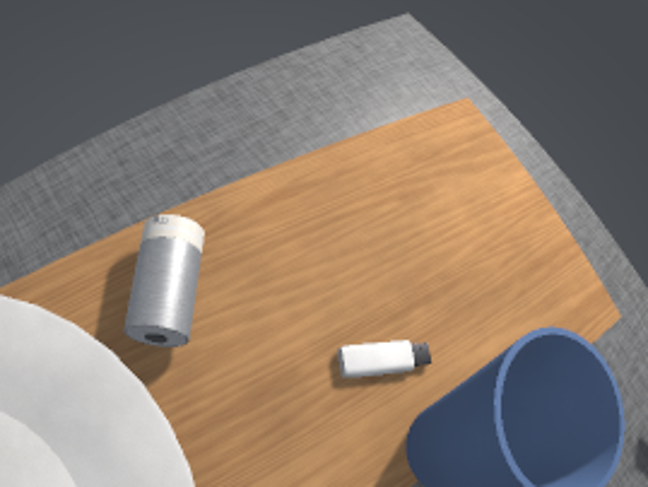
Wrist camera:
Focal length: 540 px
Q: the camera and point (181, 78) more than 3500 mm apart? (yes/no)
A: no
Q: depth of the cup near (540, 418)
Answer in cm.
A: 25 cm
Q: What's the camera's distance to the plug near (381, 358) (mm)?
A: 288 mm
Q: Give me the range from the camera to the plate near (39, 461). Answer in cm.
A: 22 cm
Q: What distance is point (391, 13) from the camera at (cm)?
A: 188 cm
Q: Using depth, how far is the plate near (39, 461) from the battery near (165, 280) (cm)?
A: 11 cm
